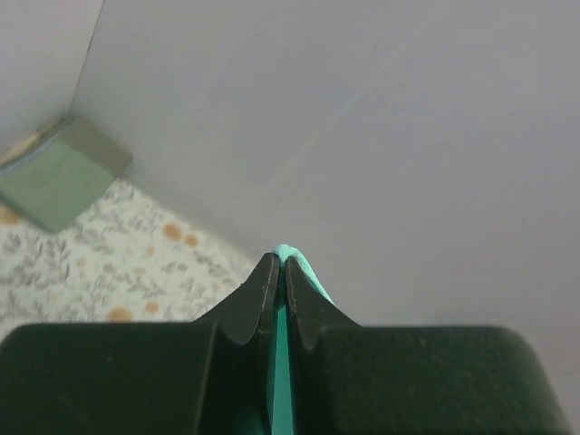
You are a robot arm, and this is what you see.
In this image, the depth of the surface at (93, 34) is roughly 22 inches.
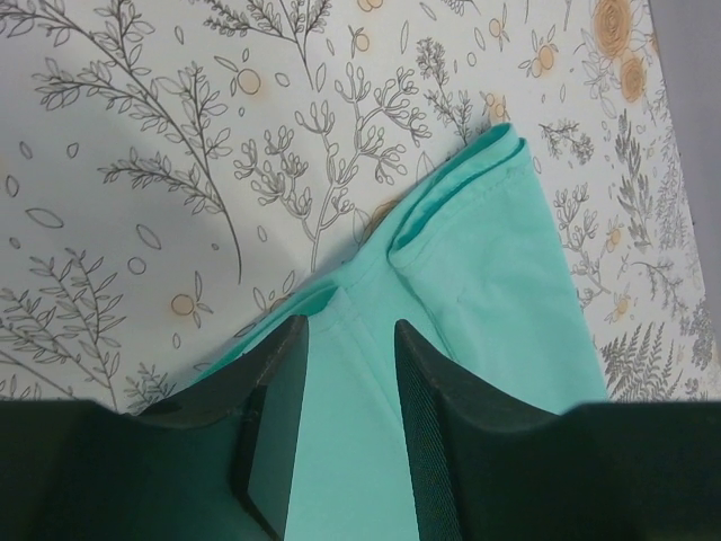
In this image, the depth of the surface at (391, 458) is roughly 9 inches.
